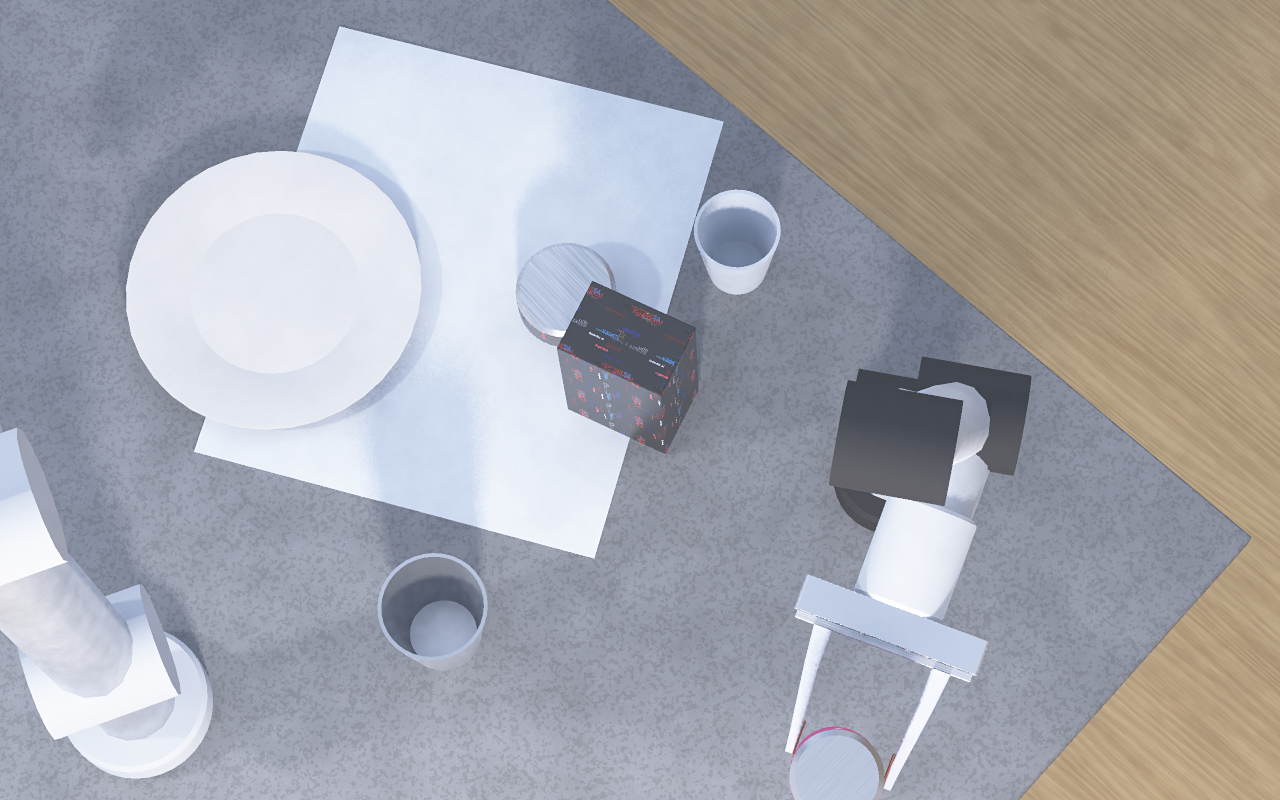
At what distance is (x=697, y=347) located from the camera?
2509 mm

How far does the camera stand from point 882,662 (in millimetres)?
2420

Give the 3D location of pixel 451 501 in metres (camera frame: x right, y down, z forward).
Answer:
(-0.158, 0.085, 2.473)

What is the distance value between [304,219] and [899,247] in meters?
0.514

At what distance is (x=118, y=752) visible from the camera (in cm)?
238.2

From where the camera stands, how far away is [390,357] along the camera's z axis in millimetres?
2498

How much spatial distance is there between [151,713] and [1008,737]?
27.19 inches

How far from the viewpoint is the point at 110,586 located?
2461 mm

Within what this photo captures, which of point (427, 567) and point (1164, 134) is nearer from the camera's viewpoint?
point (427, 567)

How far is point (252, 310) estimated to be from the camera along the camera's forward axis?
2527 mm

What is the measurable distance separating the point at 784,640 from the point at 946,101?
4.295 ft

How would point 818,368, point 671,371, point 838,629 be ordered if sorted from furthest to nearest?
point 818,368, point 671,371, point 838,629

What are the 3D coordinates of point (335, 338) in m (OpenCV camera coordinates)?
(-0.260, -0.053, 2.517)

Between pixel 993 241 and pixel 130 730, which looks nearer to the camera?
pixel 130 730

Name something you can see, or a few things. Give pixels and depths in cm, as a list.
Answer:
- plate (273, 290): 253.2 cm
- box (629, 367): 233.5 cm

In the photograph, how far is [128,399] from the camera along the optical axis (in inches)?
98.87

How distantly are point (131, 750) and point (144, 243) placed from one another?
1.464ft

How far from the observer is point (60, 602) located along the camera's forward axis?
201.4cm
